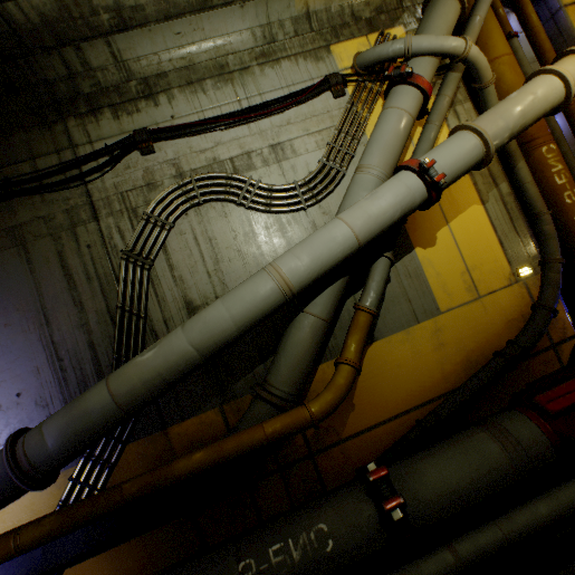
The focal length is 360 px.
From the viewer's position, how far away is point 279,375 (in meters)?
4.26

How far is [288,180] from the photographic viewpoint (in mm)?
5192

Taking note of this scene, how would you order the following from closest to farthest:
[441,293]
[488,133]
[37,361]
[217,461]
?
1. [217,461]
2. [488,133]
3. [37,361]
4. [441,293]

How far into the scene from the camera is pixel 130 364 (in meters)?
3.69

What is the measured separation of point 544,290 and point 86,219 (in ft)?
21.6

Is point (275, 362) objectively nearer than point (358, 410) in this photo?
Yes

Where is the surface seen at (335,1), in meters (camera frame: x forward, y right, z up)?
(5.37, 0.75, 4.50)

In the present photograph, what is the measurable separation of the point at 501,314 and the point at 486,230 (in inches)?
50.4

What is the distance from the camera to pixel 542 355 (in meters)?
5.42

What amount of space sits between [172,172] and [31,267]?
7.39ft

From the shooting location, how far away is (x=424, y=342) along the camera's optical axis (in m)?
5.23

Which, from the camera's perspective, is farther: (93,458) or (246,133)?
(246,133)

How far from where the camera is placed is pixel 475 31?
530cm

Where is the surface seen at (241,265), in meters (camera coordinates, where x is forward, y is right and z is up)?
(5.01, -0.65, 0.32)

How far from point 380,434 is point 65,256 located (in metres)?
4.92

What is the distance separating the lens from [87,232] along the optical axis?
15.8 feet

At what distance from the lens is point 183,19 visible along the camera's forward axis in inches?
189

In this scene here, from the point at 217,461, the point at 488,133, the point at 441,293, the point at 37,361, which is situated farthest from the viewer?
the point at 441,293

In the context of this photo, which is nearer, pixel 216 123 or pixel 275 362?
pixel 275 362

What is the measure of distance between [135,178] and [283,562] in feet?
16.0

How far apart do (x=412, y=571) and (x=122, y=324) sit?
4.11 meters

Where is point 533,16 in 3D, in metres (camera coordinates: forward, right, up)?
(5.97, 4.24, 4.70)

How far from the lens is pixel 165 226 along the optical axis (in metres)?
4.85
